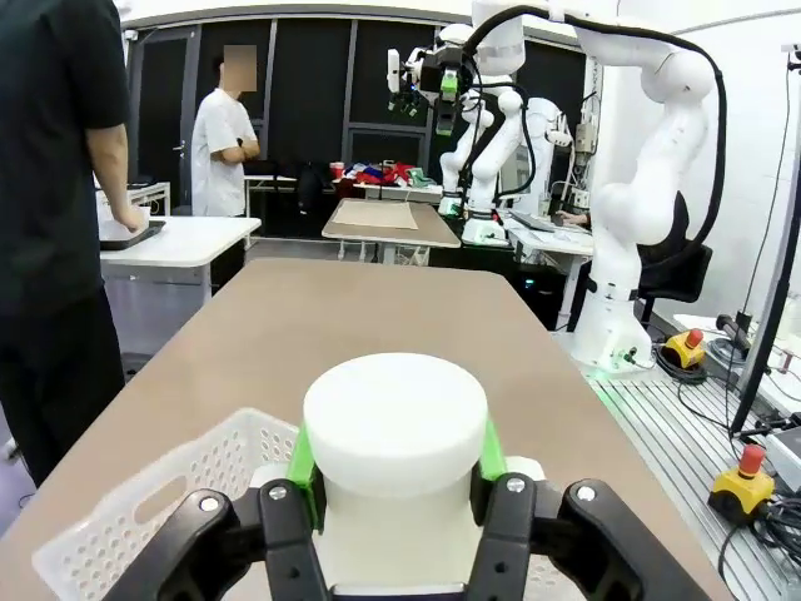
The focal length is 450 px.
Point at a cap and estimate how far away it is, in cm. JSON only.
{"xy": [396, 420], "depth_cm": 10.7}
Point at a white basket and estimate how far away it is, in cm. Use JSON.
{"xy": [84, 560], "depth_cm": 19.5}
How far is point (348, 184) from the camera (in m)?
4.01
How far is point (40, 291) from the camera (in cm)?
65.1
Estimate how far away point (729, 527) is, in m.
0.47
